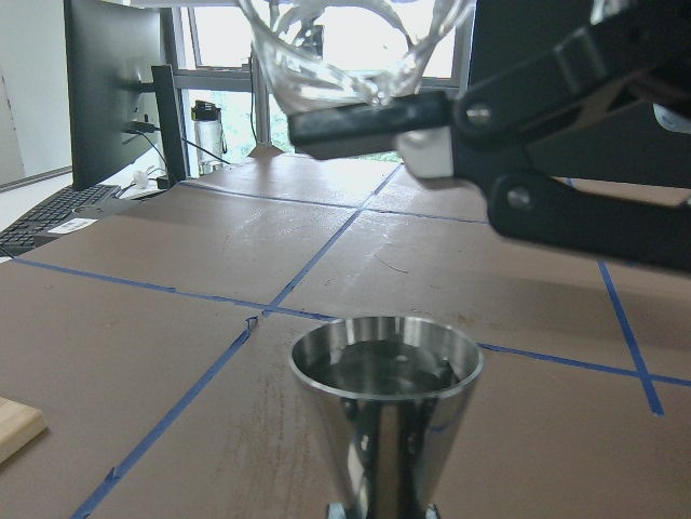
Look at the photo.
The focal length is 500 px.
camera distance the spot at (346,197) minus the spot at (245,340) - 47.4cm.
farther object (the spot at (366,199) | the spot at (1,274)) - The spot at (366,199).
the spot at (475,157) range from camera - 11.3cm.
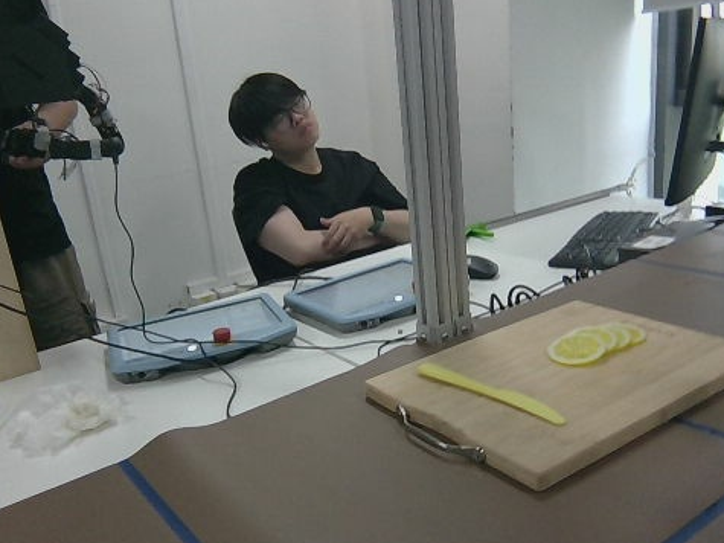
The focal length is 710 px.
camera distance the seated person near (299,192) minus the spot at (44,299) - 41.0cm.
farther object (the spot at (131,28) | the spot at (64,144)) - The spot at (131,28).
the spot at (275,386) range from camera - 102.1cm.
